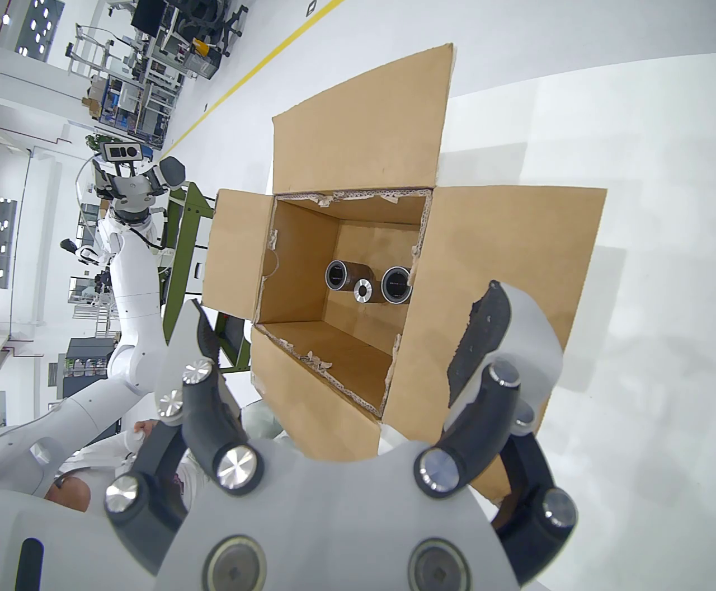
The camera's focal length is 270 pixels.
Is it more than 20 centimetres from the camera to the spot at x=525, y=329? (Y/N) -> N
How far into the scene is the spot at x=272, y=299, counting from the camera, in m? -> 0.482 metres
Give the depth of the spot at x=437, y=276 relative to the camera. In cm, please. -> 22.8 centimetres
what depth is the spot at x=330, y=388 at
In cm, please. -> 31.9 centimetres
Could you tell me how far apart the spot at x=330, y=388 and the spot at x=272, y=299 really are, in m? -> 0.222 metres
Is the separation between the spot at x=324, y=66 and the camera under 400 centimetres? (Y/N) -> Y
